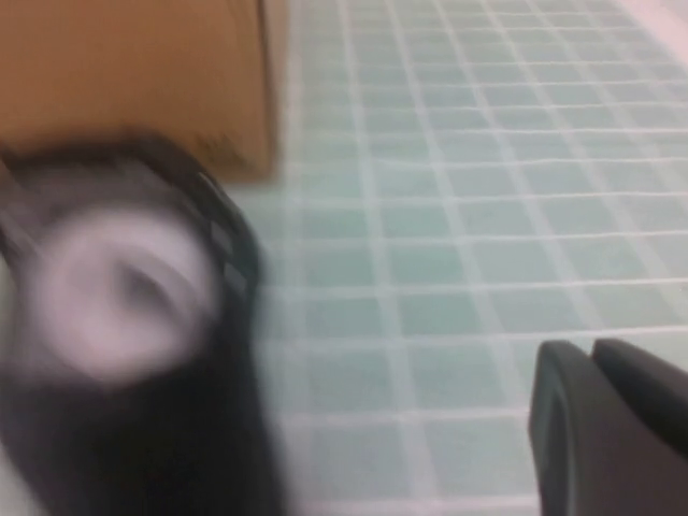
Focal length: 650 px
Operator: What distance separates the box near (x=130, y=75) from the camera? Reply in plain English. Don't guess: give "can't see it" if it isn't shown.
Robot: The depth of the box near (x=130, y=75) is 36.0cm.
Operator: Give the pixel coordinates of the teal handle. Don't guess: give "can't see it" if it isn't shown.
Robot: can't see it
